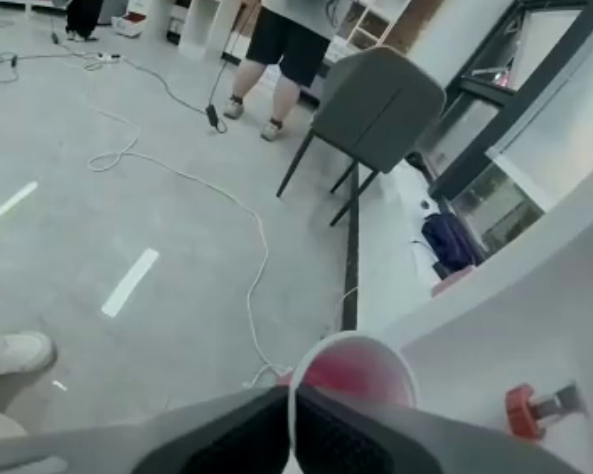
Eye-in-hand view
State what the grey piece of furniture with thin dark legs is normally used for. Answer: Sitting on
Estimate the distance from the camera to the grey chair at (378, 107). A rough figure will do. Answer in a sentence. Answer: It's about 844 mm away.
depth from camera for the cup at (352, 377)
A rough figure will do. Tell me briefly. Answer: About 121 mm.
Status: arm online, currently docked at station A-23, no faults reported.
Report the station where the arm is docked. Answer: Station A-23
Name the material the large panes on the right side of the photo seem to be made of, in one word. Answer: Glass
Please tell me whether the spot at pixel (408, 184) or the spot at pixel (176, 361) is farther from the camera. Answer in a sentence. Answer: The spot at pixel (408, 184) is the more distant one.
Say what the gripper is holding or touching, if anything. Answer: The gripper is at the rim of a white cup-like container with a pink inside.
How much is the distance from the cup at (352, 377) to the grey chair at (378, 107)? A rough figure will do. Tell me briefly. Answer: 937 mm or so.
